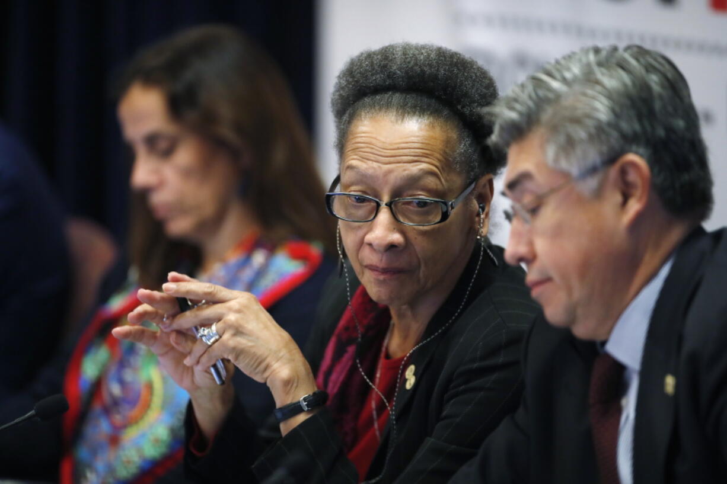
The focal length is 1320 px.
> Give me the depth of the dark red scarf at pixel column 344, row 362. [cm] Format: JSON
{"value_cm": 139.0}
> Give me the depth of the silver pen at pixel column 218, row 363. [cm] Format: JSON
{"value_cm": 135.1}
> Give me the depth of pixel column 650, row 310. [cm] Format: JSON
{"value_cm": 110.6}
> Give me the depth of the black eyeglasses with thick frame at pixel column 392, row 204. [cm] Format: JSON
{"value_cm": 126.8}
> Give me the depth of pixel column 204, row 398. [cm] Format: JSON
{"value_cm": 139.9}
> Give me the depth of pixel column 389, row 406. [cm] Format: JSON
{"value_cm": 132.0}
